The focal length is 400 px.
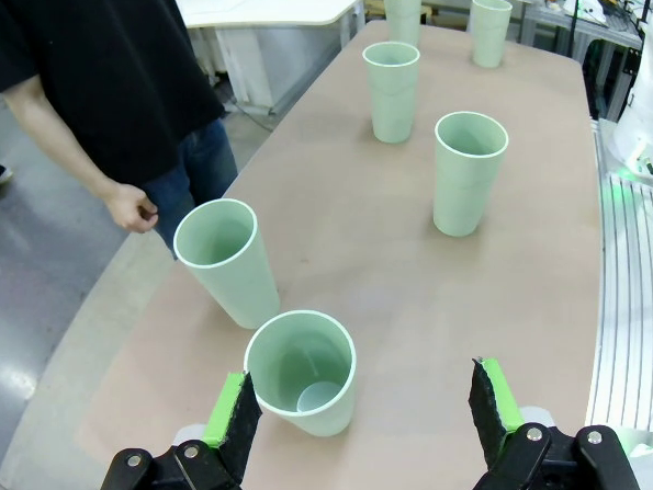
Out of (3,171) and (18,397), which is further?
(3,171)

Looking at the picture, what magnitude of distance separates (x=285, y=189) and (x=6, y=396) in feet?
6.133

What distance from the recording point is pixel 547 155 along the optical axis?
62.8cm

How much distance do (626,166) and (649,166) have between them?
0.063 metres

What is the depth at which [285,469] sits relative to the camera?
0.384 m

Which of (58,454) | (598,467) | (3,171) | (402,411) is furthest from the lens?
(3,171)

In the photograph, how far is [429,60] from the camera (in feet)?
2.788

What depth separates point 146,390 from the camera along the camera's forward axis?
45.5cm

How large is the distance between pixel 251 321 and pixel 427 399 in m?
0.229

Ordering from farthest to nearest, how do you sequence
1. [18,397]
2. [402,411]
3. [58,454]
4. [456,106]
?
[18,397]
[58,454]
[456,106]
[402,411]

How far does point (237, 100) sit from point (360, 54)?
163.0 cm

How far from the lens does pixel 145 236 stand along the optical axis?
1865 mm

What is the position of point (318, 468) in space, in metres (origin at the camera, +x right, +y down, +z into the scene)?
(-0.009, 0.241, 0.382)

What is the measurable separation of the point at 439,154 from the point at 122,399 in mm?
507

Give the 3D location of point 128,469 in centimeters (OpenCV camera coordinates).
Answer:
(-5.1, 5.7, 8.1)

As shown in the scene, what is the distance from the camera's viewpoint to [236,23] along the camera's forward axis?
46.27 inches

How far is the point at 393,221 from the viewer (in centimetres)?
57.1

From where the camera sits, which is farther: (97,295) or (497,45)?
(97,295)

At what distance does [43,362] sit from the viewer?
4.882ft

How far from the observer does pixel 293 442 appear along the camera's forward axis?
1.319ft

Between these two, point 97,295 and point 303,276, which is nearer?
point 303,276

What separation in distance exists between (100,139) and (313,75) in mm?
2293

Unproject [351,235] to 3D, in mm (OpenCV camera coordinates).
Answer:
(36, -14, 565)
